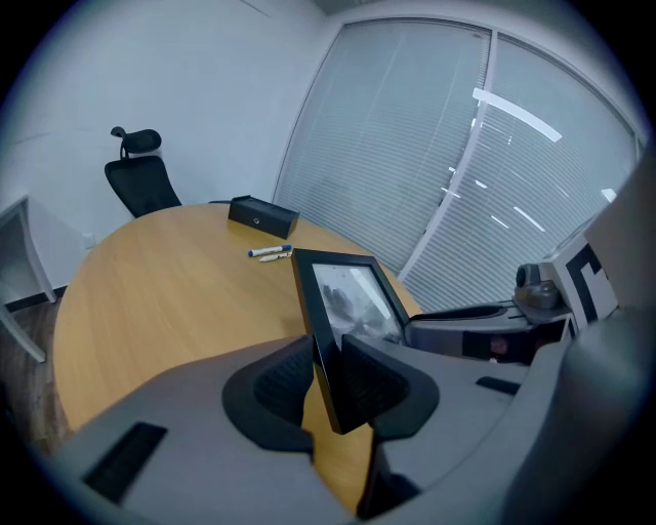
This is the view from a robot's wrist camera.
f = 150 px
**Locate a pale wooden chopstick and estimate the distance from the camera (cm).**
There isn't a pale wooden chopstick in this view.

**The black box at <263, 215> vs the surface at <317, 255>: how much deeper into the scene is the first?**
39.1 centimeters

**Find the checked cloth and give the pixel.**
No checked cloth in view, so I can't say.

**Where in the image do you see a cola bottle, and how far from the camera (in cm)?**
I can't spot any cola bottle.

